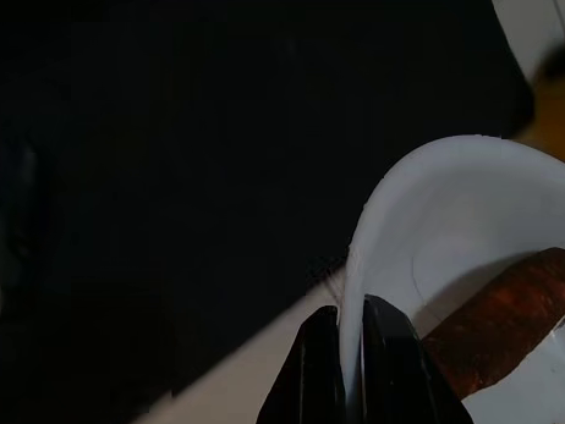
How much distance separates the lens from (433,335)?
13.1 cm

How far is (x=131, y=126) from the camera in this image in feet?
1.80

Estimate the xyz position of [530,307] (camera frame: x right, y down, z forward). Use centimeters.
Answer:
(7.2, 2.8, 13.8)

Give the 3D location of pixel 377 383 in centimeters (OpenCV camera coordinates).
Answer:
(1.5, 2.7, 7.6)

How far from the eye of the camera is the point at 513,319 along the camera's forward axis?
134 mm

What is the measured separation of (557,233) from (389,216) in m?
0.07

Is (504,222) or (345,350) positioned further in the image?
(504,222)

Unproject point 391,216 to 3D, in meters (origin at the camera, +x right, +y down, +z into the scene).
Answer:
(0.027, 0.001, 0.119)

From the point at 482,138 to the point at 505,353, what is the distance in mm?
59

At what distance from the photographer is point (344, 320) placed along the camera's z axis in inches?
3.43

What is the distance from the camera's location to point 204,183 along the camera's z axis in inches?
21.99

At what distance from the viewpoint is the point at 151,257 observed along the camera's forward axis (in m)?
0.54

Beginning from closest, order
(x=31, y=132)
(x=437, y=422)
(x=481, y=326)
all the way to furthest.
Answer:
(x=437, y=422)
(x=481, y=326)
(x=31, y=132)

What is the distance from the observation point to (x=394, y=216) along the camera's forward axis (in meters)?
0.12

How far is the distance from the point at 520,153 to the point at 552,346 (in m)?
0.07

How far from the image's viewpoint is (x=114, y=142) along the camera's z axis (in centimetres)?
54.1

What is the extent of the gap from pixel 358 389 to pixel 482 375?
5.8cm

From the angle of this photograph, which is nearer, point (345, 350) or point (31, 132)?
point (345, 350)

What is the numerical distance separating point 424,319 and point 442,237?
2.5cm

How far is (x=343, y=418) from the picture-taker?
0.07 m

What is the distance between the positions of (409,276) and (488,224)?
33mm

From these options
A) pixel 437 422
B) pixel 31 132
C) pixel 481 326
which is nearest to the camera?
pixel 437 422
